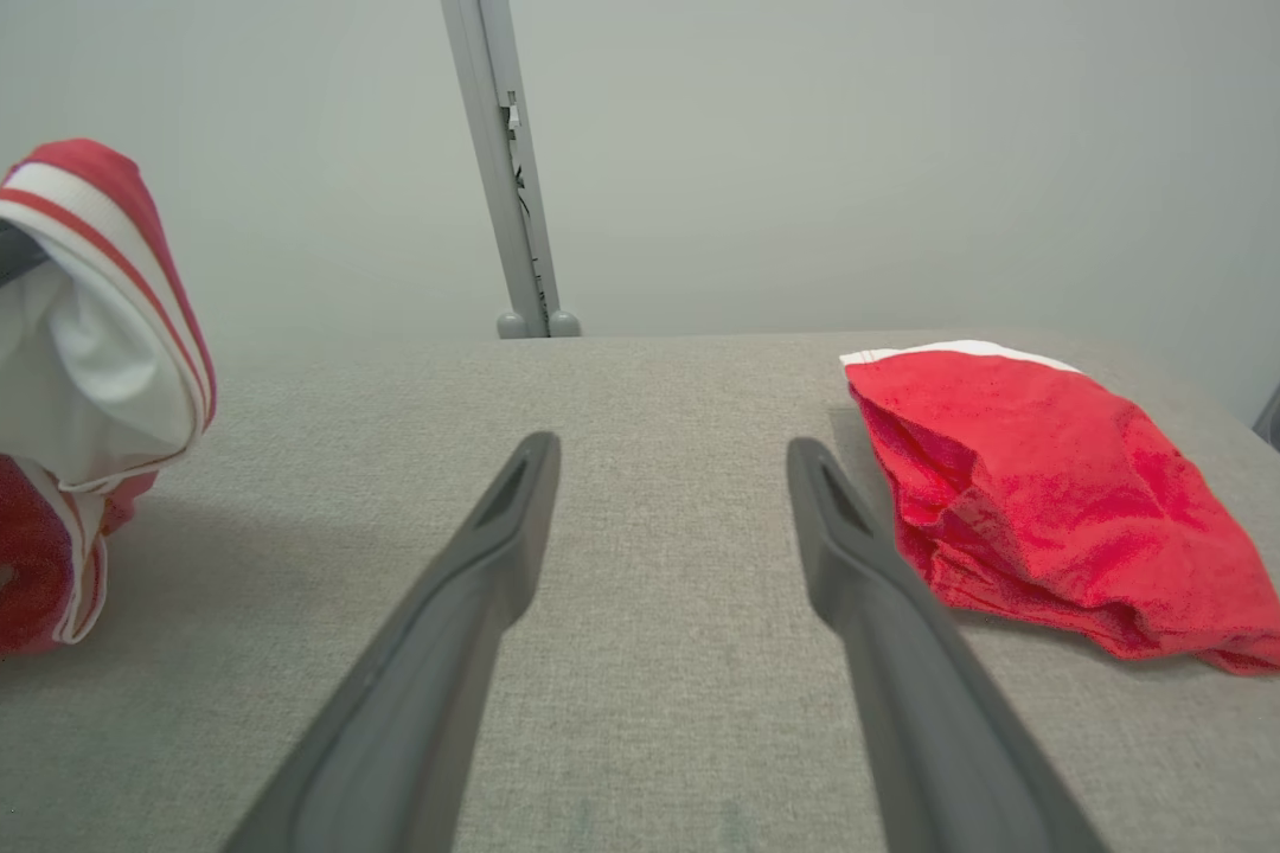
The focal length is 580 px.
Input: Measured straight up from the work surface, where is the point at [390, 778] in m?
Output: ~0.151m
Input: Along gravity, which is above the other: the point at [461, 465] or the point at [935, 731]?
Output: The point at [935, 731]
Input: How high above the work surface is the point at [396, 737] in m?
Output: ~0.151m
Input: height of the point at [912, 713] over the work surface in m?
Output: ~0.144m
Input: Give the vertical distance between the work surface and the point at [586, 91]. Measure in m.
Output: ~0.114m
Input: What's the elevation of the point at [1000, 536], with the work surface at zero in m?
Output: ~0.049m
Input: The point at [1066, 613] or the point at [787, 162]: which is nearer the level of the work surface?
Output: The point at [1066, 613]
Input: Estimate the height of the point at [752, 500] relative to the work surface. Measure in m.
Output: ~0.000m
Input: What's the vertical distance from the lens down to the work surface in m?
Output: ~0.209m
